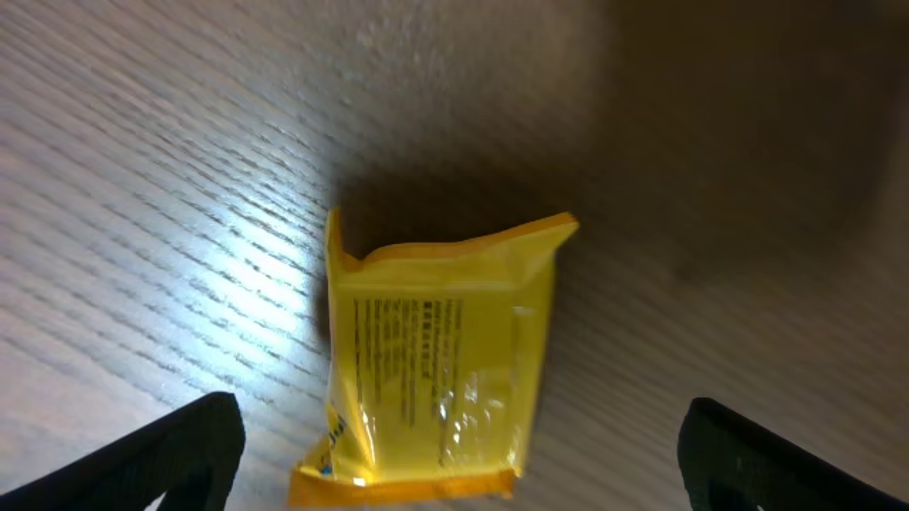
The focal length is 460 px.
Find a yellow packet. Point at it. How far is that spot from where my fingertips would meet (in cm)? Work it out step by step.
Where the fingertips would meet: at (453, 418), depth ≈ 9.5 cm
Yellow packet: at (441, 304), depth ≈ 9.5 cm
Forward = object depth - fingertip depth = 9.5 - 9.5 = 0.0 cm
Right of the fingertips ≈ -0.3 cm
Down from the fingertips ≈ -2.4 cm
Total distance = √(forward² + right² + down²) = √(0.0² + (-0.3)² + (-2.4)²) = 2.4 cm
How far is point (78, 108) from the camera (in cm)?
10.6
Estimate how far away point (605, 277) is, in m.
0.124
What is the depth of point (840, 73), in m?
0.112
